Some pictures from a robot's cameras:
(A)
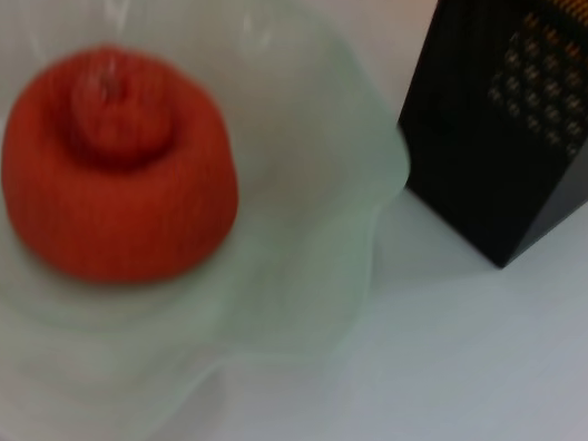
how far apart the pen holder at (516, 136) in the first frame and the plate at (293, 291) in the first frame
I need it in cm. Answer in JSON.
{"answer_cm": 9.5}
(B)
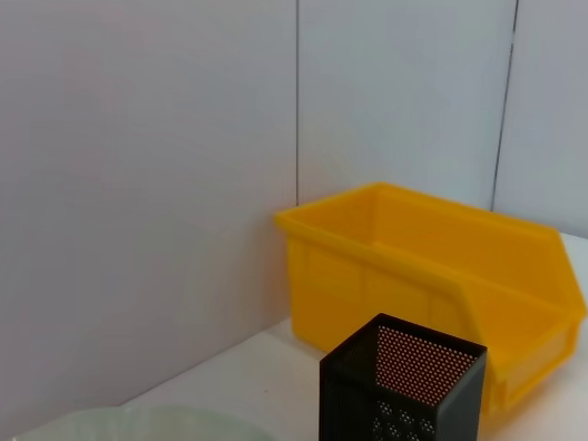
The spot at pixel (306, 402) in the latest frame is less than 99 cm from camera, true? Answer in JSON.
{"answer": true}
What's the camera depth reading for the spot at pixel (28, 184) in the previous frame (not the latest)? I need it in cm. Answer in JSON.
{"answer_cm": 22.9}
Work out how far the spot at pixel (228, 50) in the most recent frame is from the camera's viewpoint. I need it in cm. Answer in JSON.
{"answer_cm": 51.1}
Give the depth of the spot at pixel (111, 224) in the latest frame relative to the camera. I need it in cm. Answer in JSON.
{"answer_cm": 46.9}
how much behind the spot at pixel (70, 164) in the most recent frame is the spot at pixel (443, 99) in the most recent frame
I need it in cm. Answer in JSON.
{"answer_cm": 32.7}
